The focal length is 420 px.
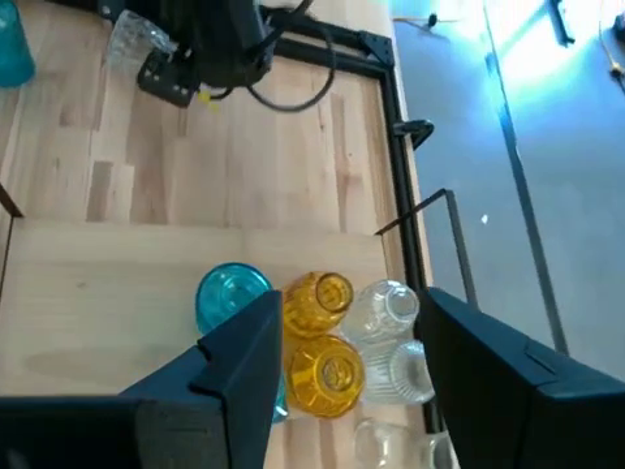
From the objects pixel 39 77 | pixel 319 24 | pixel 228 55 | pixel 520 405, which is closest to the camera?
pixel 520 405

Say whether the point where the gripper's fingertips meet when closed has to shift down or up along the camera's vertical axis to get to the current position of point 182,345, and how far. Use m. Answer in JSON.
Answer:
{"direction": "down", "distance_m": 0.091}

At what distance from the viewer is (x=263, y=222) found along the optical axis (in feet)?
1.78

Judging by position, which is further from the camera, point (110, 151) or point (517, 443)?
point (110, 151)

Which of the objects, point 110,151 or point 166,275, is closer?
point 166,275

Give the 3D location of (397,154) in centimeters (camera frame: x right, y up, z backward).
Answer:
(13.2, 12.4, -65.3)

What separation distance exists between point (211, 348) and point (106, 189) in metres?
0.47

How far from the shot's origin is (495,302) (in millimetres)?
1735

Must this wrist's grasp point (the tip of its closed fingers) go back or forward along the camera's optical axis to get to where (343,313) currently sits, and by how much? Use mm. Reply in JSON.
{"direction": "forward", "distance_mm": 263}

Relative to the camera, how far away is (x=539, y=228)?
6.493 ft

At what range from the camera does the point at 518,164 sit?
6.829 feet

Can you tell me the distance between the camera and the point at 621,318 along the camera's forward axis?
196.8 centimetres

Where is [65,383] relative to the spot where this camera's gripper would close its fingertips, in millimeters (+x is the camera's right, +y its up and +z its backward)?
(-228, -113, -260)

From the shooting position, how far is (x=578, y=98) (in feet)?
8.13

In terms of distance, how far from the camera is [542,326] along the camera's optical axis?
1.78 meters

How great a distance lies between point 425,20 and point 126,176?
85.74 inches

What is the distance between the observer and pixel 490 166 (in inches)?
78.95

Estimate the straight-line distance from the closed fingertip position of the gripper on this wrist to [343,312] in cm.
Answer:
26.7

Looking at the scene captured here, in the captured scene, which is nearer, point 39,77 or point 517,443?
point 517,443

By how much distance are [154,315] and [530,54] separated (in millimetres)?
2759

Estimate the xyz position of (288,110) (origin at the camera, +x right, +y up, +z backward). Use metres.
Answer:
(-0.035, 0.181, -0.616)

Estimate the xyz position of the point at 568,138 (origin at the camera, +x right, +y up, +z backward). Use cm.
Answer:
(141.0, 52.8, -230.5)

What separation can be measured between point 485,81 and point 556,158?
55.4cm

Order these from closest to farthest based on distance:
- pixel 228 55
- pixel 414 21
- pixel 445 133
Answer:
pixel 228 55 < pixel 445 133 < pixel 414 21

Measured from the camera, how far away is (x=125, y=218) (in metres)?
0.48

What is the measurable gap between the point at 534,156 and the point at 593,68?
3.460 ft

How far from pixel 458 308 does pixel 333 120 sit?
1.922 ft
